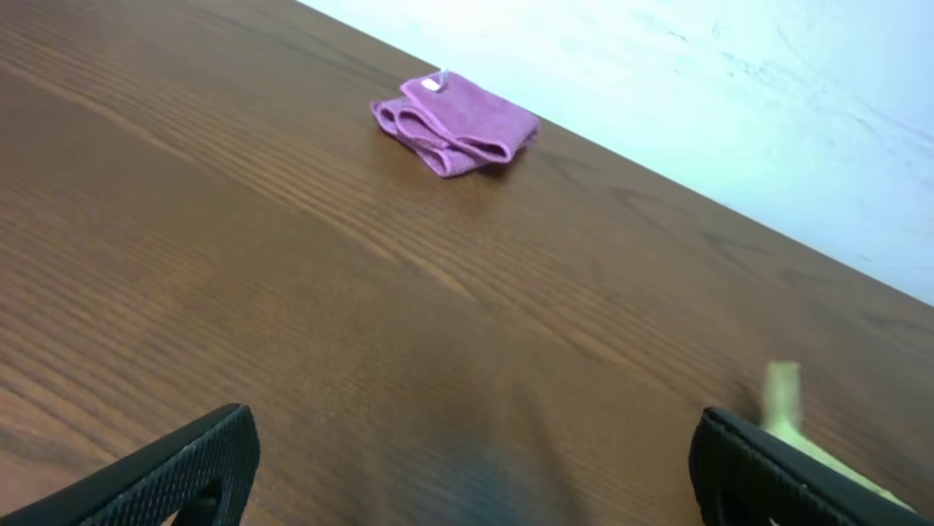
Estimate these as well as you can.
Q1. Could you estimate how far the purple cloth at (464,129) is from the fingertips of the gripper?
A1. 36.7 cm

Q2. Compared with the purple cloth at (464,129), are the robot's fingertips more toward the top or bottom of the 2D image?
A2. bottom

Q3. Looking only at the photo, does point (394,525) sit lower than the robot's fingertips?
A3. yes

